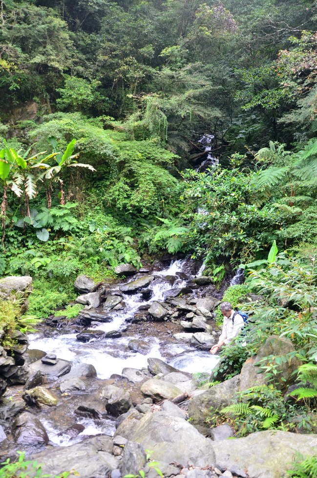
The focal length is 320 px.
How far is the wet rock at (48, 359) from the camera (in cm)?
673.4
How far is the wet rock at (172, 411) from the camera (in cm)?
433.2
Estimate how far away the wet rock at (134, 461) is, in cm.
314.6
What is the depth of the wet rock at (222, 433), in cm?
368.6
